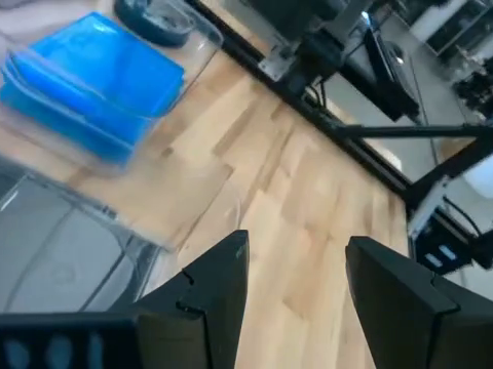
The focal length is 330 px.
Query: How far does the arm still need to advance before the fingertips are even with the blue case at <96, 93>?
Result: 28 cm
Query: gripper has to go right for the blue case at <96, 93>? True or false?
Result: False
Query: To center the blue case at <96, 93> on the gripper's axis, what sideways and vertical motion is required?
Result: 20 cm left, 3 cm up
